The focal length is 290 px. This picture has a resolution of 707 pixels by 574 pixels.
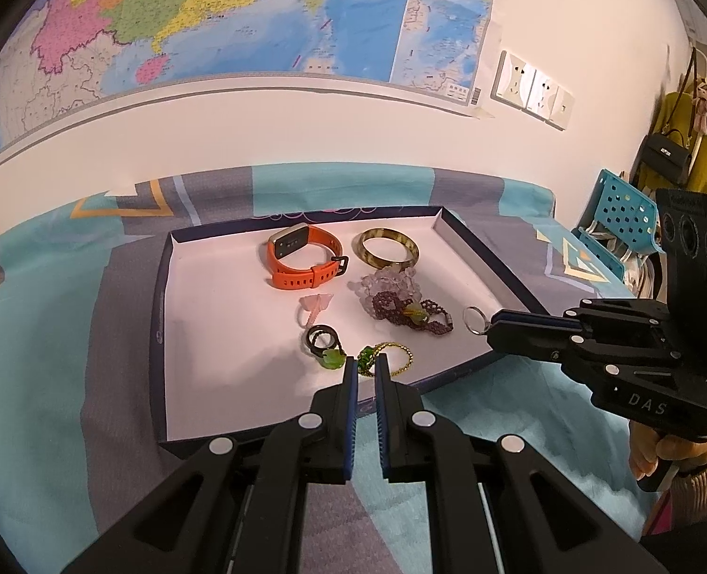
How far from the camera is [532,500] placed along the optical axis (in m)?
0.04

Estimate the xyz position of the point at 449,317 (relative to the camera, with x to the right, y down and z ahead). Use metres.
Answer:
(0.080, 0.025, 0.231)

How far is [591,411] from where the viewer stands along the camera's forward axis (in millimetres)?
176

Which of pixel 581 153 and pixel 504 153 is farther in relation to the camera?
pixel 581 153

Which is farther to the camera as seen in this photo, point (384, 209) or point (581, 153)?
point (581, 153)

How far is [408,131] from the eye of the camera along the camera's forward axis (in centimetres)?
34.9

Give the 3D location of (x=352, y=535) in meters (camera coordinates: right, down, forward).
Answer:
(-0.002, 0.130, 0.110)

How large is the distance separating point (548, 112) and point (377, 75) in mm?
364

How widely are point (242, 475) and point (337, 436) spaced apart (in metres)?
0.03

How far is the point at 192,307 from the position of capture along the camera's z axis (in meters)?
0.20

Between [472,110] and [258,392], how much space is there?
0.45 metres

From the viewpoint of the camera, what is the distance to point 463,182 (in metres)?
0.42

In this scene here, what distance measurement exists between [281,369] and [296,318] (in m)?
0.04

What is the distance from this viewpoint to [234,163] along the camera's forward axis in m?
0.30

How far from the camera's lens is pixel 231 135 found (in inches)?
10.75

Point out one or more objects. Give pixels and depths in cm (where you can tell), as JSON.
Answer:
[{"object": "dark red woven bracelet", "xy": [409, 316]}, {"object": "box lid", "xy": [160, 316], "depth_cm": 16.3}, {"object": "green charm", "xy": [391, 358]}, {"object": "patterned cloth", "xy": [56, 344]}, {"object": "orange watch", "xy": [301, 259], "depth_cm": 25.8}, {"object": "green bead", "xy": [332, 360], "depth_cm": 18.2}]

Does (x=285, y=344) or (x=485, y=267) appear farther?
(x=485, y=267)

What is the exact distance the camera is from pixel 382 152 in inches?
14.10
